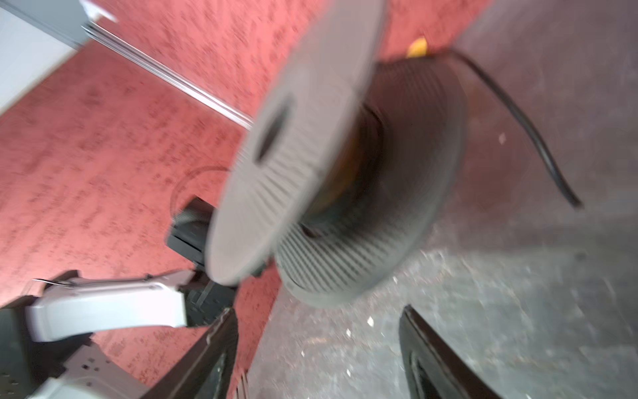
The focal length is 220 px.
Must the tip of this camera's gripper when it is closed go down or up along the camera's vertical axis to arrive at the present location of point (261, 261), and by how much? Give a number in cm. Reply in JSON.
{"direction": "up", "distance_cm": 2.6}

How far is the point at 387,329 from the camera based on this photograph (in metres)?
0.250

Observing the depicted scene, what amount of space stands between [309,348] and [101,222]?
0.695 metres

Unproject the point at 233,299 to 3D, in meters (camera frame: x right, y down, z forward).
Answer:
(-0.109, 0.133, 0.301)

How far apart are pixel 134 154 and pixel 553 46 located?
97.1 centimetres

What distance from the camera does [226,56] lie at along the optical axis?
67.1 cm

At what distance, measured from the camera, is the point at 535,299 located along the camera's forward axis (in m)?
0.149

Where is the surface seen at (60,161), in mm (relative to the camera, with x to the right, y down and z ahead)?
(-745, -89, 656)

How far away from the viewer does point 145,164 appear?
738mm

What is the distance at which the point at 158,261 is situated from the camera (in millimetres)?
688

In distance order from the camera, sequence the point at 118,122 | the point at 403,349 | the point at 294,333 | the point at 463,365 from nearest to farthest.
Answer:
the point at 463,365, the point at 403,349, the point at 294,333, the point at 118,122

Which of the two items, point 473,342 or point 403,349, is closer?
point 403,349

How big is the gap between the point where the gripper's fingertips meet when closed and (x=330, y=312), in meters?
0.319

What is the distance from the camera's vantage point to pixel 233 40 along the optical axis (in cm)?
61.2

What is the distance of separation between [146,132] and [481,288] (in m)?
0.955

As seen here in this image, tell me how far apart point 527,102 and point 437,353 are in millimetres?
260

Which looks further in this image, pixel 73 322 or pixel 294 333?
pixel 294 333

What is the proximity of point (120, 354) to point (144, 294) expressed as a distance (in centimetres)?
52.6

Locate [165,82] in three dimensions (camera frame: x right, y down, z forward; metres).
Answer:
(-0.553, -0.384, 0.830)

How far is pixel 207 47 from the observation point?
0.667m

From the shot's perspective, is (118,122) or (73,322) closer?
(73,322)

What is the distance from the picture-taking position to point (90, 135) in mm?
699

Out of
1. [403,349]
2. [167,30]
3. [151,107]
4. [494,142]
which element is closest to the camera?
[403,349]

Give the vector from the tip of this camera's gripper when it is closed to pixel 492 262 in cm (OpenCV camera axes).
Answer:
(14.6, 0.2, 8.8)

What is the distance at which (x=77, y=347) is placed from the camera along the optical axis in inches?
12.78

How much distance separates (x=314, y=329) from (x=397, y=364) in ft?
0.701

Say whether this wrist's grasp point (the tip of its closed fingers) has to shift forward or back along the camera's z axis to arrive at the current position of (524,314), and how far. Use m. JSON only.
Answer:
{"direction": "forward", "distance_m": 0.056}
